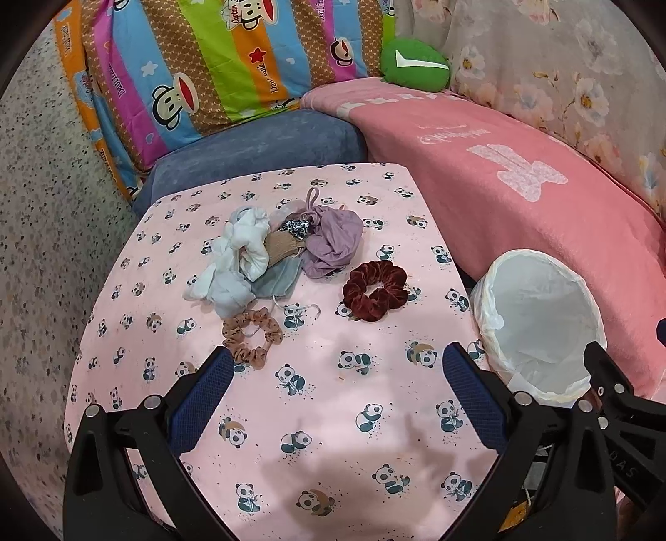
In camera coordinates, the point at (185,308) has a depth of 32.8 centimeters.
From where the picture was taken, the point at (307,474) is about 19.3 centimeters away.
In camera coordinates, the point at (365,236) has a depth of 39.2 centimeters.
In this photo, of the point at (277,207) and the point at (245,464), the one closer to the camera is the point at (245,464).
